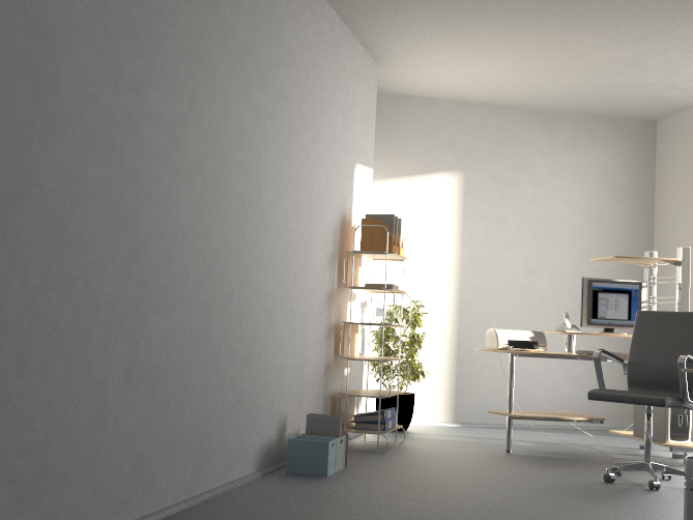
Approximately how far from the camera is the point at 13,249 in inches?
114

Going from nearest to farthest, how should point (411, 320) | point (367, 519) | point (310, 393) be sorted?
point (367, 519) < point (310, 393) < point (411, 320)

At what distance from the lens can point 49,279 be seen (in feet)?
10.2

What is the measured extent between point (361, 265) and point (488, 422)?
2.39 m

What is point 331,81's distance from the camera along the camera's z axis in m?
6.26

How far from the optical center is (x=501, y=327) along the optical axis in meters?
8.47

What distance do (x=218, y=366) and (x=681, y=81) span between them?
16.2 ft

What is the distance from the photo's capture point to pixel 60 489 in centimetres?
320

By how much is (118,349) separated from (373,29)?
3.81 metres

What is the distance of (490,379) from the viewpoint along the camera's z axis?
8420mm

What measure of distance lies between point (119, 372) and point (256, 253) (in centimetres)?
152

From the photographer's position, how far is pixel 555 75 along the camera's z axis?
24.7 ft

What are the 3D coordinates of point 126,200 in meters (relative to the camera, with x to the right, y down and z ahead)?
(-0.86, -0.23, 3.59)

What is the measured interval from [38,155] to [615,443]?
5.80m

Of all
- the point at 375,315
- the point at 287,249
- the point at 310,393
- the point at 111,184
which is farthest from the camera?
the point at 375,315

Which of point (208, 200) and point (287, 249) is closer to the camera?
point (208, 200)

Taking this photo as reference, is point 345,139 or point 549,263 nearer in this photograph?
point 345,139

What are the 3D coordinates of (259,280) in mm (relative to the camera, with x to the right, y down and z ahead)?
(-475, 110, 5027)

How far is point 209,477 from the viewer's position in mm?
4452

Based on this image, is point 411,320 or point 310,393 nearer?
point 310,393

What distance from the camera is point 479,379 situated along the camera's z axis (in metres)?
8.40

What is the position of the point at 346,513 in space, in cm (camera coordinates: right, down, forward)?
(0, 116, 420)

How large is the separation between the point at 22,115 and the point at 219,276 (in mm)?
1699
